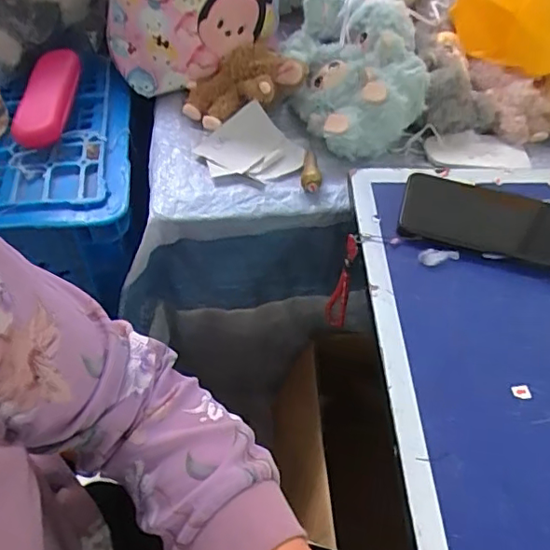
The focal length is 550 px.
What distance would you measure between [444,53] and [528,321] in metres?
0.327

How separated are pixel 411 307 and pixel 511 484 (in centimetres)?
15.7

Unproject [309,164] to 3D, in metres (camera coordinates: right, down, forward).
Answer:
(0.035, -0.112, 0.557)

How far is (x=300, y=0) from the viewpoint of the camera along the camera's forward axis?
0.697 m

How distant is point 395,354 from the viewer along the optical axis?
421mm

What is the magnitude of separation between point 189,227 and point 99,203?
91 mm

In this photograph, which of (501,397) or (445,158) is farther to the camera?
(445,158)

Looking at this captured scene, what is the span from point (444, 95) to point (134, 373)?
17.18 inches

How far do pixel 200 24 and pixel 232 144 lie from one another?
0.426 ft

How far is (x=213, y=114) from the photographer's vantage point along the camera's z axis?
1.899 feet

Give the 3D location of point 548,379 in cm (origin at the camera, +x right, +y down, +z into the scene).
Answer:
(21.0, 8.1, 42.3)

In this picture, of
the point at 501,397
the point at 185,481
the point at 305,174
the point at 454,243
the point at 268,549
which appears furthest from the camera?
the point at 305,174

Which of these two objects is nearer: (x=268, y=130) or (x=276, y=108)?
(x=268, y=130)

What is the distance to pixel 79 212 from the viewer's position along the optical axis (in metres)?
0.534

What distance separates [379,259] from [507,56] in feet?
1.249

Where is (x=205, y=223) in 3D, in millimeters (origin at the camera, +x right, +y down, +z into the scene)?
(-69, -51, 548)

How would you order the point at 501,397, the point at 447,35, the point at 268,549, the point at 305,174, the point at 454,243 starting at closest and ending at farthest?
the point at 268,549 → the point at 501,397 → the point at 454,243 → the point at 305,174 → the point at 447,35

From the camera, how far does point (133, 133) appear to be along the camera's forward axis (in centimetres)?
63.3

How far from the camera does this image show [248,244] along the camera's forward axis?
572mm

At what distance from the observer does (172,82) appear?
0.617 m

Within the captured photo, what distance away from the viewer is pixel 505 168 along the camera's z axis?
22.32 inches

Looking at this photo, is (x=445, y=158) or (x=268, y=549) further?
(x=445, y=158)

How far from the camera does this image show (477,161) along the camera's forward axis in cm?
58.2
